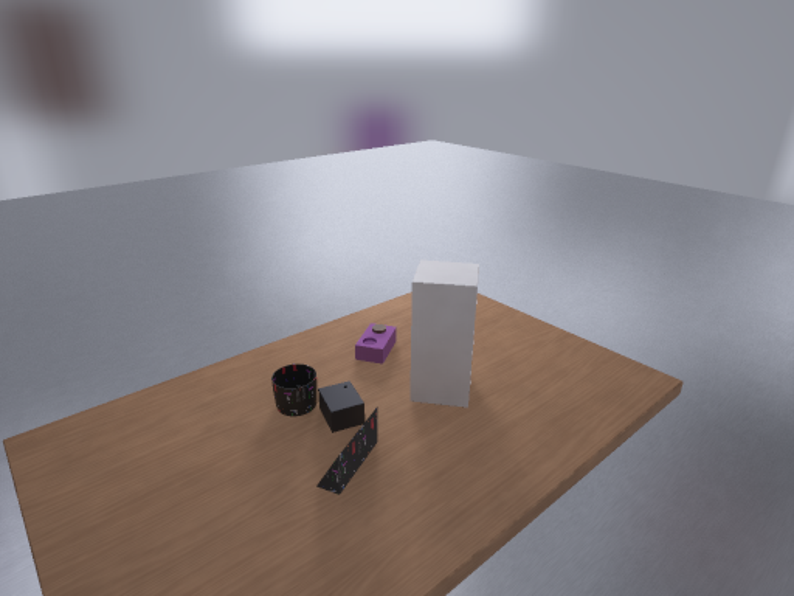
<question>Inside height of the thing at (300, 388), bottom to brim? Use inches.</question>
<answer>1.9</answer>
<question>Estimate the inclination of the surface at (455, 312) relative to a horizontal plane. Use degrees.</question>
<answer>90</answer>
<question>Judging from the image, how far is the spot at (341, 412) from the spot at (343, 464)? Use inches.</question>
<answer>4.5</answer>
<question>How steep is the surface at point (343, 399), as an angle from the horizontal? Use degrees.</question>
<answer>1</answer>
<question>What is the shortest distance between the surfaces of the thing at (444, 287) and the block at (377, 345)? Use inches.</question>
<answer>2.6</answer>
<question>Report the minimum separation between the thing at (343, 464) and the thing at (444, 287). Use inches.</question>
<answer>4.2</answer>
